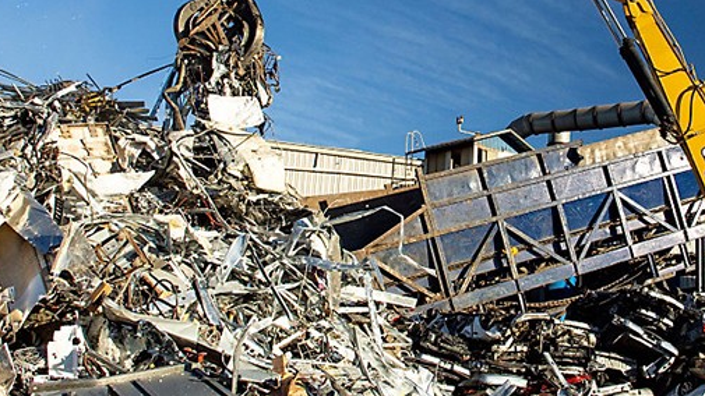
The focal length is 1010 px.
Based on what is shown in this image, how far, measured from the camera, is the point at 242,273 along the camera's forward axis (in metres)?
9.55

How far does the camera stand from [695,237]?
13700 mm

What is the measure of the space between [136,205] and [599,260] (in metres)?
6.48

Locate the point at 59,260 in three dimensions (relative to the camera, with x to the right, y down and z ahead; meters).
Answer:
(-2.12, 0.45, 7.82)

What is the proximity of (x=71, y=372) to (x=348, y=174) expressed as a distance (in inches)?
654

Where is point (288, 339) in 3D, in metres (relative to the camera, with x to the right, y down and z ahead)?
(-0.53, 1.20, 8.80)

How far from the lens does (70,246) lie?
8022 mm

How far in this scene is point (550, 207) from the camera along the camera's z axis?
43.9ft

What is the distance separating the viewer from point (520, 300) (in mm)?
13152

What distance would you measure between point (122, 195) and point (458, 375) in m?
4.12

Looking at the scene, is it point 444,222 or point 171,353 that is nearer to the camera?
point 171,353

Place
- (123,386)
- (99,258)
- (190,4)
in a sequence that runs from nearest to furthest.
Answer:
(123,386), (99,258), (190,4)

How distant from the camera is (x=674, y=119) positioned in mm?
9864

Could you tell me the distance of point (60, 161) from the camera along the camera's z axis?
957 cm

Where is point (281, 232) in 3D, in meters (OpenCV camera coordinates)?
(-0.74, 0.36, 11.09)

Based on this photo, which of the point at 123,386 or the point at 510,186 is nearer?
the point at 123,386

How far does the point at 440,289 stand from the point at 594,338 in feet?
6.61

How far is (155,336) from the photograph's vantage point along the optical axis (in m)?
7.91

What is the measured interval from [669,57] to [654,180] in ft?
12.9

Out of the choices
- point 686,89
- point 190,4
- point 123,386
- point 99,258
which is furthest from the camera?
point 190,4

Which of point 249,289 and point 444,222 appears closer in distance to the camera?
point 249,289

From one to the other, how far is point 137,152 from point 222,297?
8.10 feet

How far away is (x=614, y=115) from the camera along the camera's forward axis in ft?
58.5
